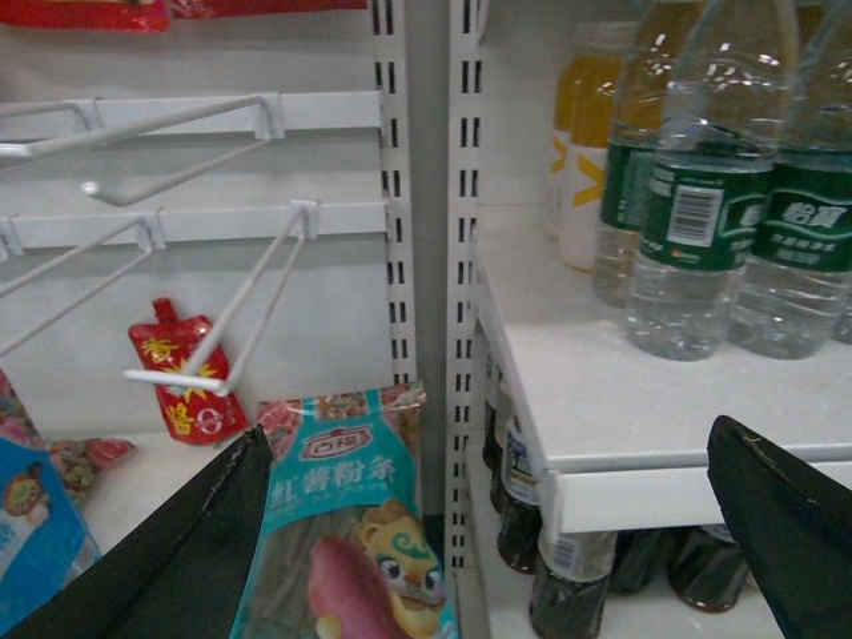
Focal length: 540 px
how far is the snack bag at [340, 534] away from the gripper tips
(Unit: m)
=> Close to 0.393 m.
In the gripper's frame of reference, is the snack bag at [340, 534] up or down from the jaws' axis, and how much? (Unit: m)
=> Go 0.306 m down.
